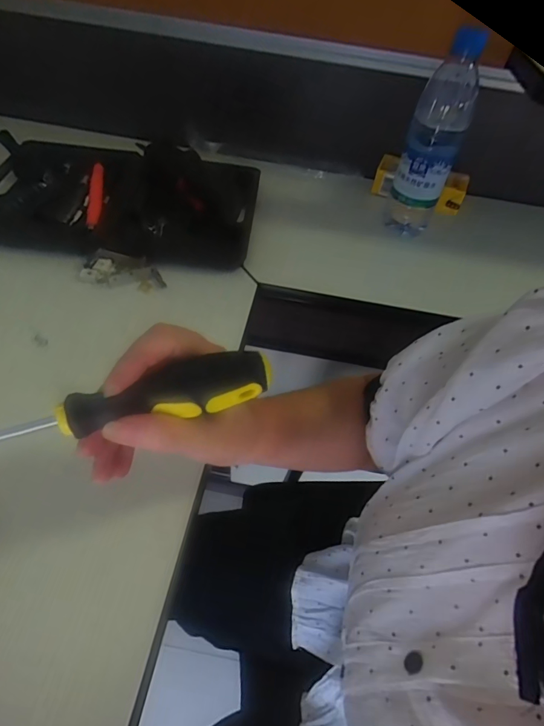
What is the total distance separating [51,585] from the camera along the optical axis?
291mm

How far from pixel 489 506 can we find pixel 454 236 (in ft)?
1.524

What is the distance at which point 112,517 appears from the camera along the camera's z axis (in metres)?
0.314

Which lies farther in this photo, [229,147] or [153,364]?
[229,147]

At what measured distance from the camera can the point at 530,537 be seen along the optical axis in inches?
8.35

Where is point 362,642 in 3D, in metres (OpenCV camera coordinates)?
(0.057, 0.175, 0.266)

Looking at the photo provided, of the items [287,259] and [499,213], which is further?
[499,213]

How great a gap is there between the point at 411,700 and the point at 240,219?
471 mm

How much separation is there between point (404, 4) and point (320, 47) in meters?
0.261

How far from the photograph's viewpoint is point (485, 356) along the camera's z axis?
0.248 meters

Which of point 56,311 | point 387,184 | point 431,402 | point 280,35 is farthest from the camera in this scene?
point 387,184

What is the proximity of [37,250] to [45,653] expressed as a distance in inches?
16.18

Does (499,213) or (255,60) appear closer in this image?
(255,60)

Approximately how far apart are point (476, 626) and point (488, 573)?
0.095 feet

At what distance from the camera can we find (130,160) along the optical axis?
0.582 meters

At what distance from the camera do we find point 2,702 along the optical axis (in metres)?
0.250

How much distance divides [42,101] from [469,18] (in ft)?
2.058

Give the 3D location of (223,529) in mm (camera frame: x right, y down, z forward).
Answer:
(-65, 225, 571)

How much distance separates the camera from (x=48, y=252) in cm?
49.5

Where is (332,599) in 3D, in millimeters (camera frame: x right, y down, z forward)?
(67, 261, 468)

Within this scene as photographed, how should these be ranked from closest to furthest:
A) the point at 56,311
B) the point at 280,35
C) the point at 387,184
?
the point at 56,311, the point at 280,35, the point at 387,184

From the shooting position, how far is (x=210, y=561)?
0.557 metres

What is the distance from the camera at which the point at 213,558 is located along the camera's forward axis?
559 mm
